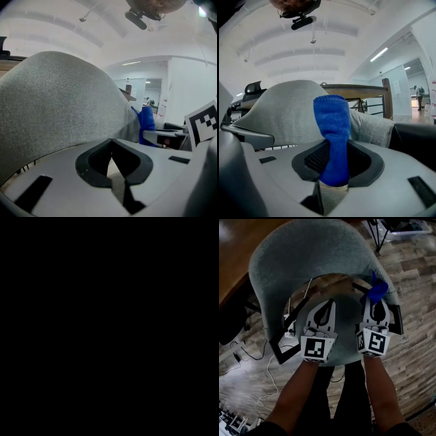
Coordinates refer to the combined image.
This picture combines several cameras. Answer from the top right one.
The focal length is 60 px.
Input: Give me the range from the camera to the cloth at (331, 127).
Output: In camera coordinates, the cloth at (331, 127) has a depth of 9.7cm.
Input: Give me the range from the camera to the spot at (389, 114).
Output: In camera coordinates, the spot at (389, 114) has a depth of 112.2cm.
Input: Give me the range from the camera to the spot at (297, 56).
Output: In camera coordinates, the spot at (297, 56) has a depth of 286.8cm.
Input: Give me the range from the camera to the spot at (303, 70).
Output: In camera coordinates, the spot at (303, 70) has a depth of 416.3cm.
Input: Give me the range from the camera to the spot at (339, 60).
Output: In camera coordinates, the spot at (339, 60) has a depth of 342.5cm.
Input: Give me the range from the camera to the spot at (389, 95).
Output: In camera coordinates, the spot at (389, 95) has a depth of 111.1cm.
